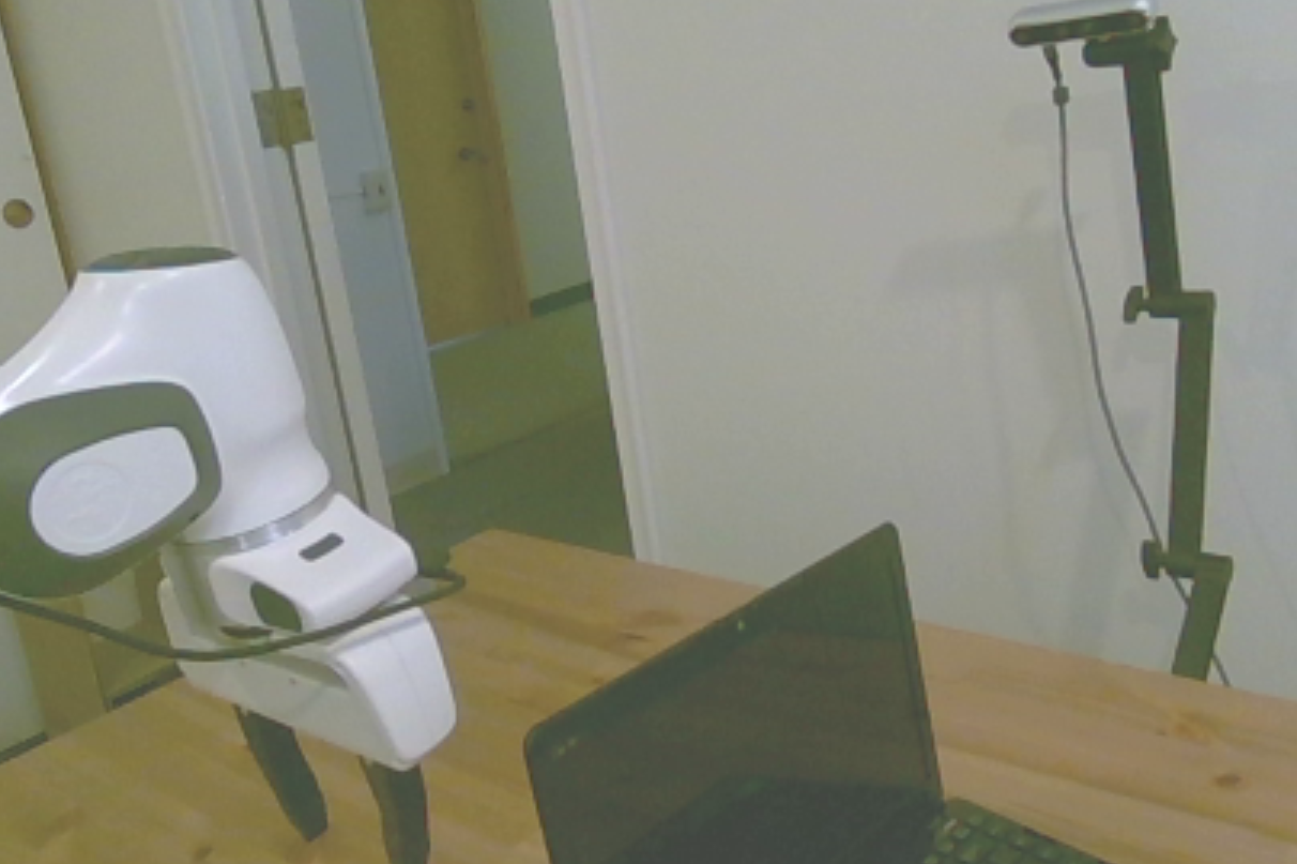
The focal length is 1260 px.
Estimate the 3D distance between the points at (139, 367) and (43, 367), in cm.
3.7
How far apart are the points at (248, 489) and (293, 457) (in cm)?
2.7
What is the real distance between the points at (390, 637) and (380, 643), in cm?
0.6
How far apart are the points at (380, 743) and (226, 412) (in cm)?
17.3
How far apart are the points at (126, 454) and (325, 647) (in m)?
0.13
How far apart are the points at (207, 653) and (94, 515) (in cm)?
19.2
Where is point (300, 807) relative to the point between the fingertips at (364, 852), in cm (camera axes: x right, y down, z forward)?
-3.9, -2.1, 1.2
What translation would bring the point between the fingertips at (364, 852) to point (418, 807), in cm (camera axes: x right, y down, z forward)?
3.9, -3.9, -4.3
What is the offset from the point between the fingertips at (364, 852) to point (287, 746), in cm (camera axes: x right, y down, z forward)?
-4.4, -5.8, 0.3
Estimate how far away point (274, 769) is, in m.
0.71
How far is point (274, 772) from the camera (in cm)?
70.7
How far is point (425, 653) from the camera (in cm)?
60.3
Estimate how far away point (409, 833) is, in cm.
65.9
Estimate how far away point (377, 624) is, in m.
0.59
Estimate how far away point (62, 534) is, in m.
0.51
